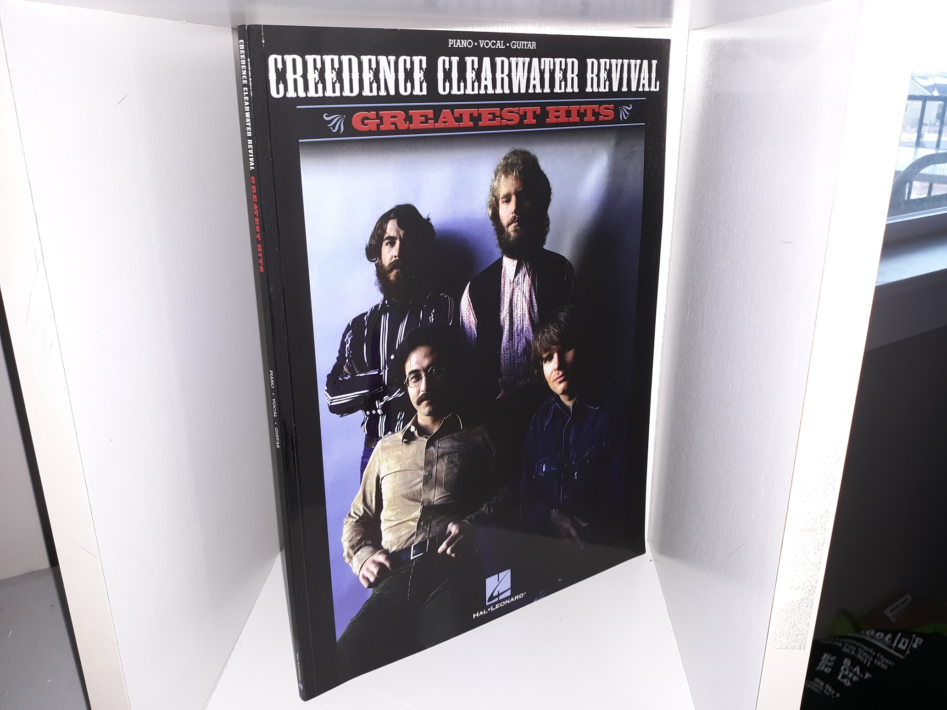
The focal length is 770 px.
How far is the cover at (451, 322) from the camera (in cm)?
39.0
